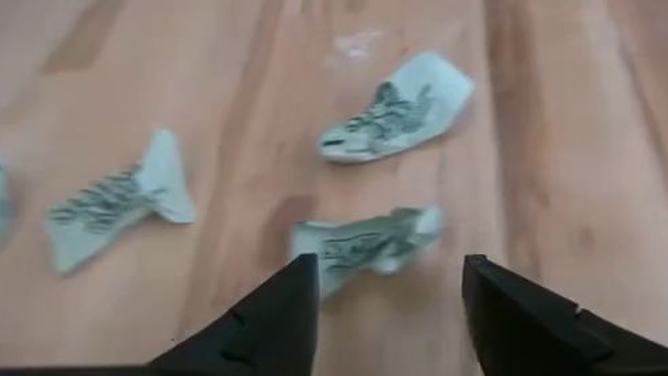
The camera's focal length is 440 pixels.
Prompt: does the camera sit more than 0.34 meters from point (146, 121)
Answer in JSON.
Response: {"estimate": false}

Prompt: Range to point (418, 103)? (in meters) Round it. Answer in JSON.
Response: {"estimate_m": 0.14}

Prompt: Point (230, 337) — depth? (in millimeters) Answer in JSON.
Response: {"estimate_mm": 66}

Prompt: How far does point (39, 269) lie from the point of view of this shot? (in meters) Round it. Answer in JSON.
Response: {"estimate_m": 0.15}

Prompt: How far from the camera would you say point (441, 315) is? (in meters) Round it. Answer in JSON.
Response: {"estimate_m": 0.11}

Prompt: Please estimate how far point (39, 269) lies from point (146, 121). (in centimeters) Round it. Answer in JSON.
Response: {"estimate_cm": 7}

